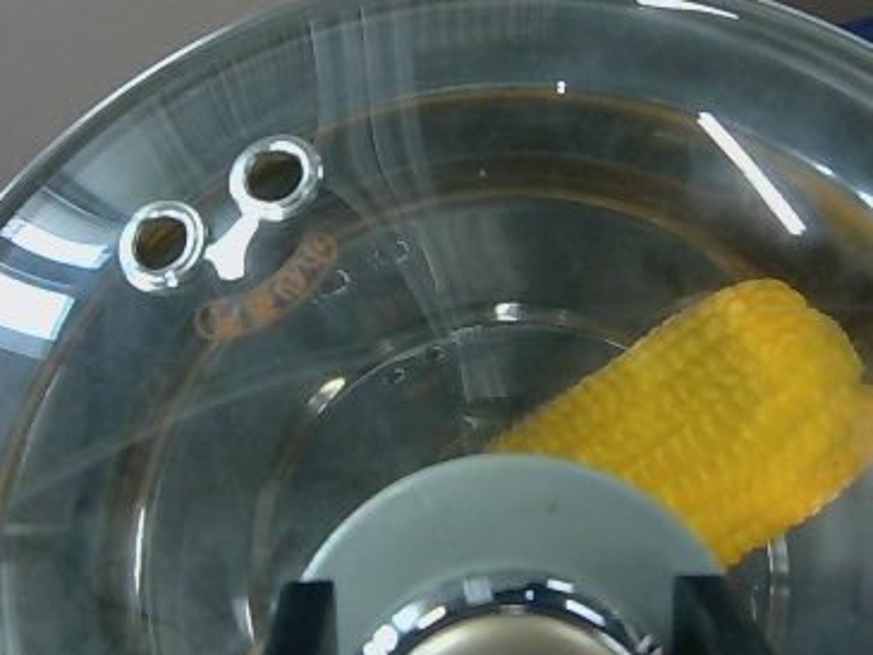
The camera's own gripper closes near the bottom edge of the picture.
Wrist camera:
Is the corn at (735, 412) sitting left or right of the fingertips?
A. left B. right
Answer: B
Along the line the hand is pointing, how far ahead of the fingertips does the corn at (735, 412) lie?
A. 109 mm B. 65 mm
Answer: B
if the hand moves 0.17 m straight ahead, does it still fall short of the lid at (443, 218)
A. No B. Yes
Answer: A
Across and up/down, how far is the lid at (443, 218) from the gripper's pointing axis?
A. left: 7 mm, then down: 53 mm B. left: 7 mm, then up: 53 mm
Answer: B
